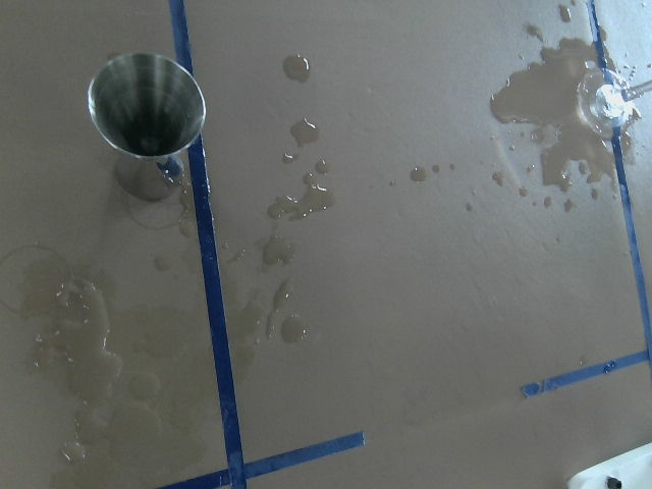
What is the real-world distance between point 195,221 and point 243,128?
76 millimetres

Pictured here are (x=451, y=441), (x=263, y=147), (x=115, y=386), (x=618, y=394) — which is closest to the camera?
(x=115, y=386)

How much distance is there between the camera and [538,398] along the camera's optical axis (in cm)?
40.2

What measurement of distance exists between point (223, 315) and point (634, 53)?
48.4 centimetres

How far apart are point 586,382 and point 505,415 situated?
0.091 metres

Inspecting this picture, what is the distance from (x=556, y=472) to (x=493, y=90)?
1.093 feet

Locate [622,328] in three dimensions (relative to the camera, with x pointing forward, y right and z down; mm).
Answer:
(442, 277, 76)

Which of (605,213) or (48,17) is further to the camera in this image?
(605,213)

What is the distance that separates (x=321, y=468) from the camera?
1.095 ft

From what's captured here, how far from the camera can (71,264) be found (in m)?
0.293

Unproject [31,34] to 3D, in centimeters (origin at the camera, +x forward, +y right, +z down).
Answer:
(29.7, -18.7, -13.5)

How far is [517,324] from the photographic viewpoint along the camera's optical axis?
15.80 inches

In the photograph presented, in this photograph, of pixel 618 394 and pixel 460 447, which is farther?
pixel 618 394

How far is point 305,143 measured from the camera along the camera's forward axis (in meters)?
0.352

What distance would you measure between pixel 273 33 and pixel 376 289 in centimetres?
20.7

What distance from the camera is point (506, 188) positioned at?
41.1 centimetres

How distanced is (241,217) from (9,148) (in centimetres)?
14.6

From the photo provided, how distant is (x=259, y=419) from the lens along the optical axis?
323 mm

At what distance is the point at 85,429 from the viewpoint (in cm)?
28.8

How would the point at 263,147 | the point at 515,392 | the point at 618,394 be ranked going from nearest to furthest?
the point at 263,147, the point at 515,392, the point at 618,394

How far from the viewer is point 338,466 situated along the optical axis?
338 millimetres

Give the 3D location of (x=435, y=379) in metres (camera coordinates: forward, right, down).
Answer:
(0.371, 0.085, 0.104)

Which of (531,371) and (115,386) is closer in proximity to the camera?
(115,386)
